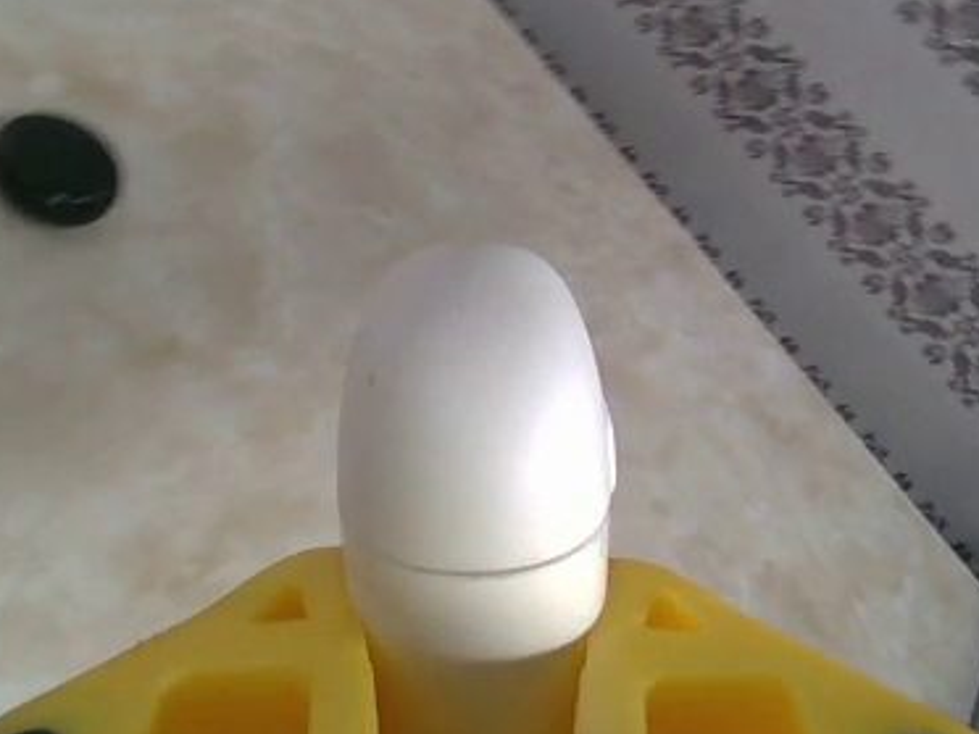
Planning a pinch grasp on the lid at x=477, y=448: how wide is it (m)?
0.020 meters
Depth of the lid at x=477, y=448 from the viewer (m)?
0.072 meters
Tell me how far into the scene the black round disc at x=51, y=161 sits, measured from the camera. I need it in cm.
38.3 centimeters
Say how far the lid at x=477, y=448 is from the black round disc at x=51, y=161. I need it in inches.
13.8 inches
